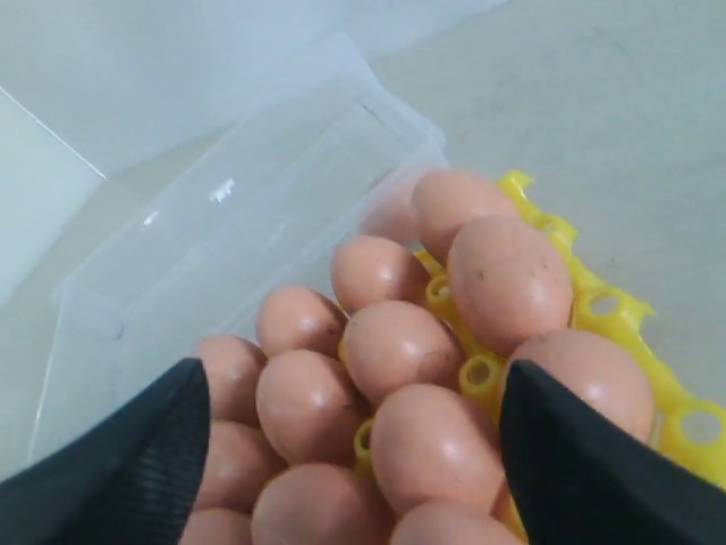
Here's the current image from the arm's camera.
If a marble started at the box at <227, 193> and rolled straight toward the left edge of the photo, would it cross the photo's centre line? Answer in JSON.
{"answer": "no"}
Is it false that the tray at <602, 302> sits left of the photo's centre? Answer in JSON.
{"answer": "yes"}
If a hook dragged the box at <227, 193> horizontally until it reached the nearer side edge of the picture, would it move right or left? Answer in JSON.
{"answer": "left"}
